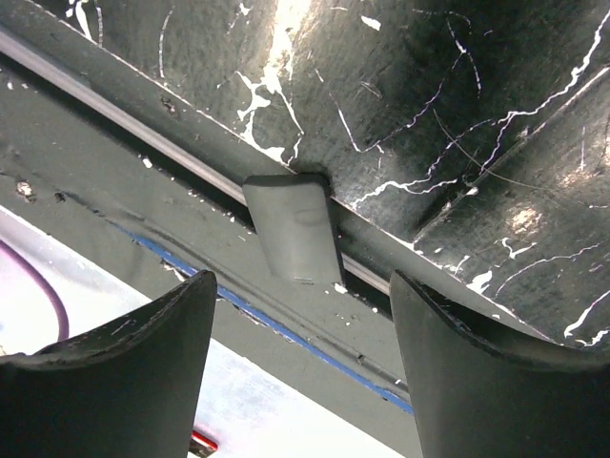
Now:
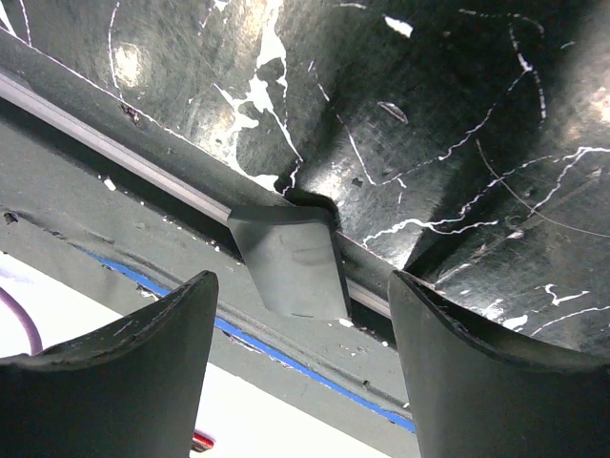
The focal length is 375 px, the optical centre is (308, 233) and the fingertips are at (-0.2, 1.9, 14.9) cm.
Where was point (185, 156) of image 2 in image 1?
[209, 141]
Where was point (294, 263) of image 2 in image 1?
[296, 225]
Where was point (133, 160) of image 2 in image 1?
[167, 146]
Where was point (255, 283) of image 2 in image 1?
[264, 251]
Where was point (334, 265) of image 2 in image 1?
[328, 227]
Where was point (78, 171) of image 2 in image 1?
[122, 151]
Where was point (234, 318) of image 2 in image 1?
[244, 292]
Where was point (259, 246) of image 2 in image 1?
[268, 209]
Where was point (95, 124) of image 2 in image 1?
[138, 116]
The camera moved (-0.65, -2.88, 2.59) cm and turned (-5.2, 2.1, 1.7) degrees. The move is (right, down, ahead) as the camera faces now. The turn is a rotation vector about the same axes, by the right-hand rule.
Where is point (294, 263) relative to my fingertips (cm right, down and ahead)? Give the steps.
In image 1: (296, 225)
Lens distortion: small
With the camera's turn undone = (296, 225) rotated by (5.2, -2.1, -1.7) degrees = (281, 191)
Shift in y = 191 - 263 = -72 px
Pixels from centre = 191 - 233 = -42 px
Depth = (focal length * move down - pixels from centre * move ahead) / shift = (375 * (-2.88) - (-42) * 2.59) / (-72) = (-1080 - (-108.78)) / (-72) = -971.22 / (-72) = 13.5 cm
Right of the camera = (x - centre x) * depth / focal length = (294 - 308) * 13.5 / 375 = -0.5 cm
Down from the camera = (y - centre y) * depth / focal length = (263 - 233) * 13.5 / 375 = 1.1 cm
Offset = (right, down, depth) - fingertips = (-0.5, 1.1, 13.5) - (-0.2, 1.9, 14.9) = (-0.3, -0.8, -1.4) cm
Would the fingertips close on that exact spot? maybe
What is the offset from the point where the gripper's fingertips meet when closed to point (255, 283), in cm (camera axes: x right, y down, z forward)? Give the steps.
In image 1: (264, 251)
Lens distortion: small
With the camera's turn undone = (264, 251) rotated by (5.2, -2.1, -1.7) degrees = (250, 218)
Shift in y = 218 - 283 = -65 px
Pixels from centre = 218 - 233 = -15 px
Depth = (focal length * move down - pixels from centre * move ahead) / shift = (375 * (-2.88) - (-15) * 2.59) / (-65) = (-1080 - (-38.85)) / (-65) = -1041.15 / (-65) = 16.0 cm
Right of the camera = (x - centre x) * depth / focal length = (255 - 308) * 16.0 / 375 = -2.3 cm
Down from the camera = (y - centre y) * depth / focal length = (283 - 233) * 16.0 / 375 = 2.1 cm
Offset = (right, down, depth) - fingertips = (-2.3, 2.1, 16.0) - (-0.2, 1.9, 14.9) = (-2.1, 0.2, 1.1) cm
Would the fingertips close on that exact spot? maybe
